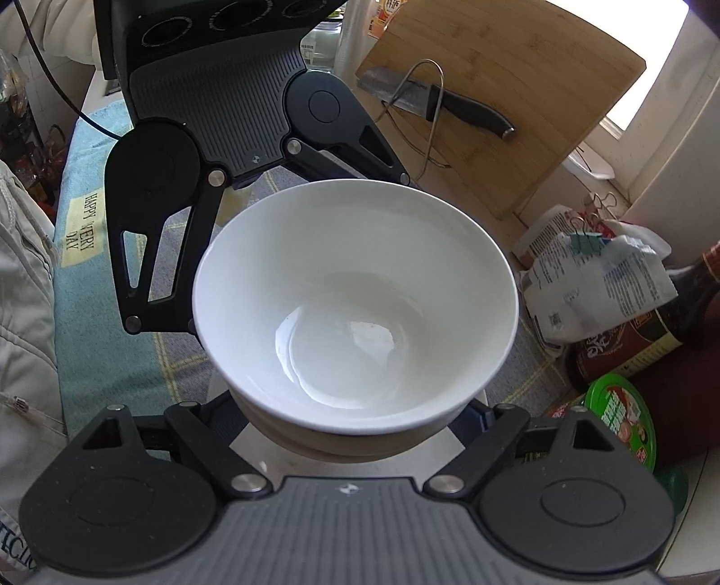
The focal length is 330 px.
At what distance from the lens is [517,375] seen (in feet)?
0.920

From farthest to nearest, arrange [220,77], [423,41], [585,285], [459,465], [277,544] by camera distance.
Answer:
1. [423,41]
2. [585,285]
3. [220,77]
4. [459,465]
5. [277,544]

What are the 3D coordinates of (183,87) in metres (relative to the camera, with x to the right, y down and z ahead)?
(-0.068, -0.091, 0.103)

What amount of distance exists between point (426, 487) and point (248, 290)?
0.093 meters

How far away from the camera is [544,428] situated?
0.256ft

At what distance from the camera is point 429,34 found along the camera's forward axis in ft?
1.089

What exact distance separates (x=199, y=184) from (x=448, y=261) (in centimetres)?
10.9

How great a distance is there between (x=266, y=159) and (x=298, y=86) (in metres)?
0.041

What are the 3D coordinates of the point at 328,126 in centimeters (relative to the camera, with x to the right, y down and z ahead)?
(-1.0, -9.1, 15.0)

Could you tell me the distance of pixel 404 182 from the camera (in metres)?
0.184

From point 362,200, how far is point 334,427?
9.4 centimetres

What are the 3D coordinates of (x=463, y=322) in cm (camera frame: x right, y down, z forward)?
(4.3, 0.5, 12.0)

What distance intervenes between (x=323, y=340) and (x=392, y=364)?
0.029m

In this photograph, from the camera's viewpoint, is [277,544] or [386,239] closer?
[277,544]

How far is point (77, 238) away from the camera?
10.67 inches

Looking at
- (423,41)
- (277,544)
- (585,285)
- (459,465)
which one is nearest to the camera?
(277,544)

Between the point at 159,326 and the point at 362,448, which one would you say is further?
the point at 159,326

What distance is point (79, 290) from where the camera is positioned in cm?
24.5

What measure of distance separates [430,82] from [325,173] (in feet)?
1.008

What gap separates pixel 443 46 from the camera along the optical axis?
0.322 meters

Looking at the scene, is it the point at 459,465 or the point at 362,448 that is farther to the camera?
the point at 362,448

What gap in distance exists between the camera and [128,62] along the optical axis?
0.080 meters

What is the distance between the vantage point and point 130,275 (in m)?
0.265
